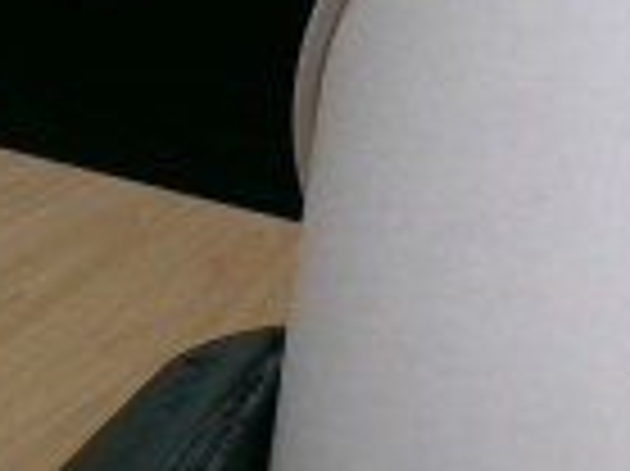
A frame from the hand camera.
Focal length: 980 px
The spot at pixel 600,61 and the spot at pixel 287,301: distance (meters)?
Approx. 0.429 m.

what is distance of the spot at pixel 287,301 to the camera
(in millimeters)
Approx. 500 mm.

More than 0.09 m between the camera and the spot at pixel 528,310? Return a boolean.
False

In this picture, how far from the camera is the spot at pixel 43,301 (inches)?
Approx. 19.1 in.

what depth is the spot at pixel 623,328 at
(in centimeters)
Approx. 6.1 cm.

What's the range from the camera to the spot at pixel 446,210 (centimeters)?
Approx. 7.3 cm.

